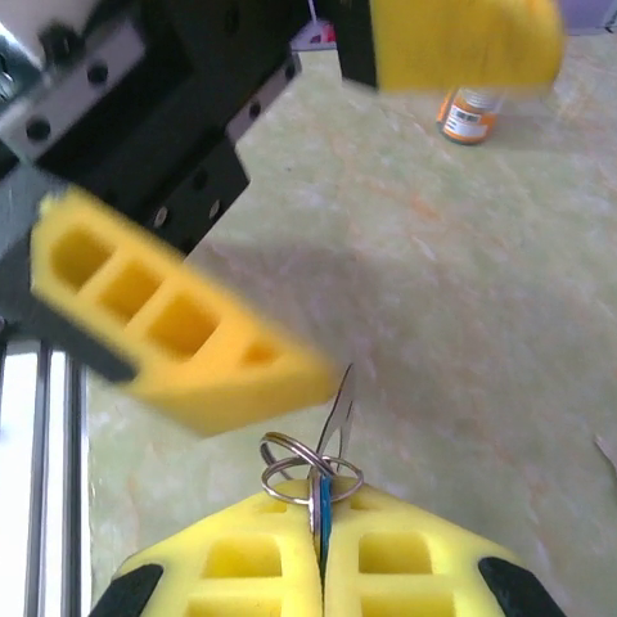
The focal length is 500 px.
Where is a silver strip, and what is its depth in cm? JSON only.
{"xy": [66, 95], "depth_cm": 11.7}
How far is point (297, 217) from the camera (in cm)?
42.6
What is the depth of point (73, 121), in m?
0.12
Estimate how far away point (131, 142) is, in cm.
12.9
